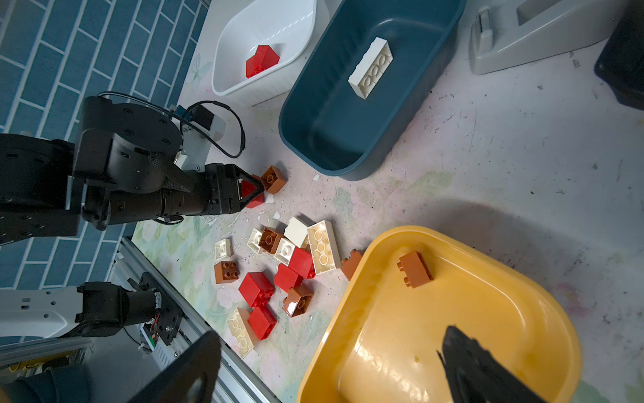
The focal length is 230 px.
Tell me if the white lego at <374, 63> is up or down from the red lego at <256, 288> in this photo.
Answer: up
Suppose the fingers open to 0.72 in. Is the white lego at <374, 63> too wide to slip between them? Yes or no?
Answer: yes
Which way must the red lego at <256, 288> move to reach the white lego at <374, 63>, left or right?
Answer: right
